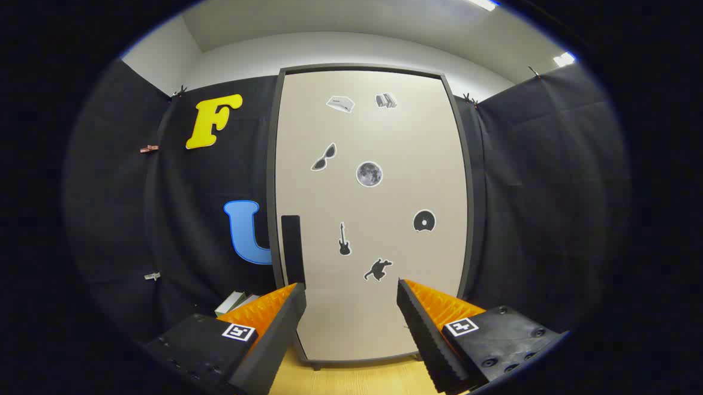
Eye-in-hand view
Does the spot at pixel column 243, row 208 appear closer to the camera than the spot at pixel column 435, row 222 in this picture? Answer in JSON.
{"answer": false}
Depth to the black vertical handle near column 292, row 250, please. Answer in centimetres. Answer in JSON.
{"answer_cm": 28.7}
What's the camera depth reading for the spot at pixel column 384, row 174 in centimetres? Answer in JSON.
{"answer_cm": 30.7}
Estimate the distance between the camera and the spot at pixel column 447, row 213. Answer in centimetres. Answer in JSON.
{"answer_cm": 31.2}
At what distance from the camera does the spot at pixel column 446, row 136 appear in centimetres? Answer in JSON.
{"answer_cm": 31.9}
